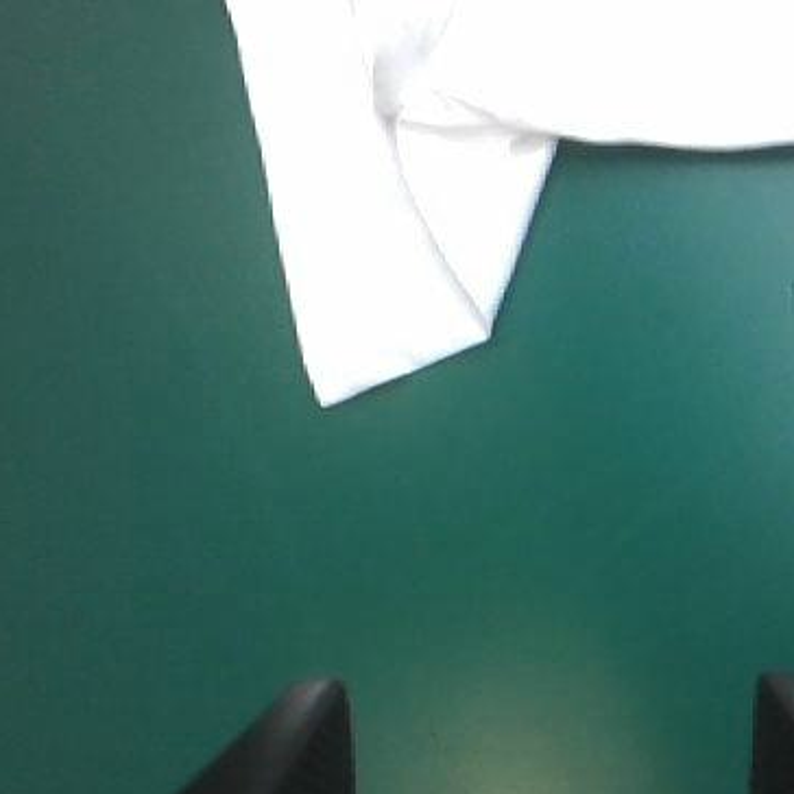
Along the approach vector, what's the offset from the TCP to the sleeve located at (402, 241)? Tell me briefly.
Approx. 0.274 m.
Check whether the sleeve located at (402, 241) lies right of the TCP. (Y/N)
N
